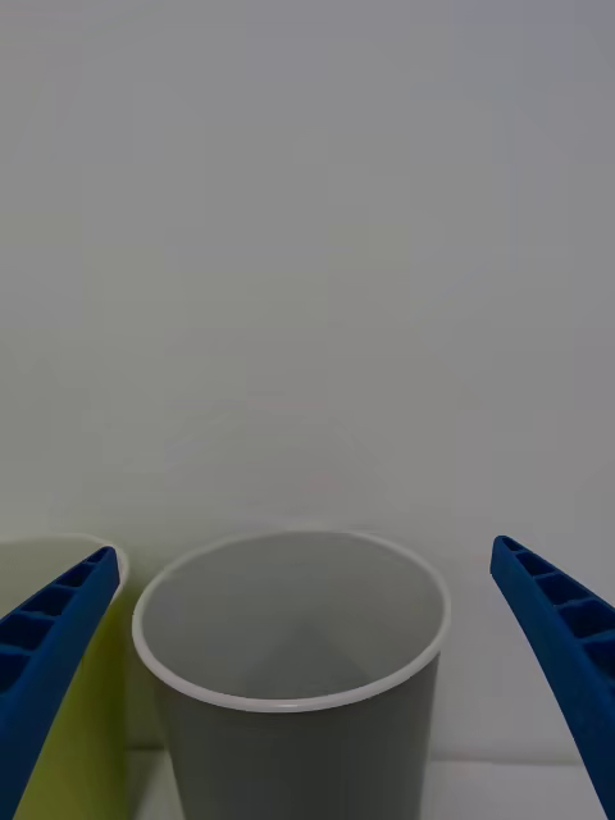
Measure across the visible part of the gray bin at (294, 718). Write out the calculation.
Real size ≈ 16.2 cm
Edge pixels: (154, 675), (436, 675)
Apparent size = 436 - 154 = 282 px
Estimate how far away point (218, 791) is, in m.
0.276
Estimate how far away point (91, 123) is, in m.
0.387
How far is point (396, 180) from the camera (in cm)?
37.7
